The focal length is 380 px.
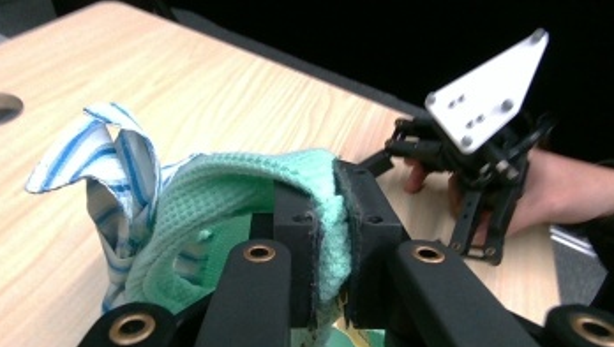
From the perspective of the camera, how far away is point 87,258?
10.12 inches

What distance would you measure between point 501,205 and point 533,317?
10.8 centimetres

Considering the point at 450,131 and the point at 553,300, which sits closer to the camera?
the point at 450,131

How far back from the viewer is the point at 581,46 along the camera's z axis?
110.7cm

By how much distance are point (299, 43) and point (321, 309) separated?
4.858 feet

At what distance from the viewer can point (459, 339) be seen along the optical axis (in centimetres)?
5.3

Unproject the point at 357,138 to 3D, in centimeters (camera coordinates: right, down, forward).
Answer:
(5.4, -3.8, 41.8)

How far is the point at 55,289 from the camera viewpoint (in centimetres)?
23.7

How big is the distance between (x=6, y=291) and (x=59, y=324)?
0.141 feet

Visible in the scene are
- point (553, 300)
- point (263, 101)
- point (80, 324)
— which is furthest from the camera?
point (263, 101)

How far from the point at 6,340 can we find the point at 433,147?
32.3 cm

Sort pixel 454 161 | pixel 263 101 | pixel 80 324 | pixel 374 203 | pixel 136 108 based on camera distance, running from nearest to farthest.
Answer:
pixel 374 203 → pixel 80 324 → pixel 454 161 → pixel 136 108 → pixel 263 101

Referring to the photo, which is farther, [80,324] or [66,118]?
[66,118]

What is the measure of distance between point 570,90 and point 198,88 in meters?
1.200

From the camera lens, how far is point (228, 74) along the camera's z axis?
1.469ft

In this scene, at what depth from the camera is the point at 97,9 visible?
48.7 cm

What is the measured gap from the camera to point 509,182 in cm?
26.8

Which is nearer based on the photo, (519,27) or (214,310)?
(214,310)

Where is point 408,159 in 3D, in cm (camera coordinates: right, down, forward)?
(9.1, -1.3, 35.2)

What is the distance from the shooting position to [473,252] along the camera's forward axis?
285 mm

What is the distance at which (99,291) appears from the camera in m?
0.244

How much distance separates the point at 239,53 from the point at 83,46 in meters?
0.181

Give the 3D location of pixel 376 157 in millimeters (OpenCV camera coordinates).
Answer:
(61, -14, 345)
